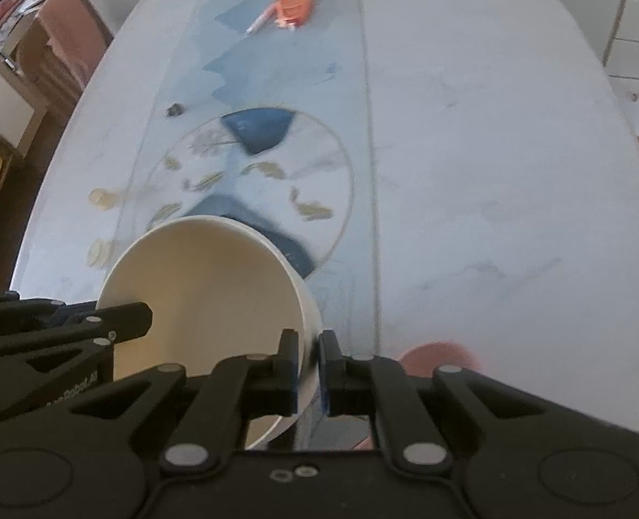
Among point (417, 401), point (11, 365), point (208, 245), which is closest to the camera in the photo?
point (417, 401)

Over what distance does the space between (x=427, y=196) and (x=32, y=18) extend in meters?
3.421

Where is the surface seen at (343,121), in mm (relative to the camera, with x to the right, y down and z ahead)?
(26, -148, 414)

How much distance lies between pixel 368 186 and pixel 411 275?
0.321ft

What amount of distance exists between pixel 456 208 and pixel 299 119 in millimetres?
200

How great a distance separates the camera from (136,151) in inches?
18.43

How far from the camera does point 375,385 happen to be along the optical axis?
0.283ft

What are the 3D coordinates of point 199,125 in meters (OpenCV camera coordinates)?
(-0.147, -0.163, 0.459)

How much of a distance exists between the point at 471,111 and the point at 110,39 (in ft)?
4.034

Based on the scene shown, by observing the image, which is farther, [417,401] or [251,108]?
[251,108]

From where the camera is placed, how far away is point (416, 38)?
17.47 inches

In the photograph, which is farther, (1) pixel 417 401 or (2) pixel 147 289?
(2) pixel 147 289

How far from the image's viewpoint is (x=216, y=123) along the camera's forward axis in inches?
17.85

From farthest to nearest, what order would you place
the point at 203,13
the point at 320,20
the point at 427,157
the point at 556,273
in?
the point at 203,13, the point at 320,20, the point at 427,157, the point at 556,273

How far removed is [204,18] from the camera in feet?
1.864

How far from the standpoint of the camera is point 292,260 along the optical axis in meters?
0.363

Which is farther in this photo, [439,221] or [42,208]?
[42,208]

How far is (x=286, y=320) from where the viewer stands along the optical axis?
17.5cm

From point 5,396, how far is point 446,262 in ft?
1.045

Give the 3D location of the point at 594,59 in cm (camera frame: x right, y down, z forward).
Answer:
(35.4, -24.9, 37.8)

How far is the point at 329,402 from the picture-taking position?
0.097m

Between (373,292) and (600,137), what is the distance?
30.0cm

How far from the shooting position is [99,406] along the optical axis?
0.233ft
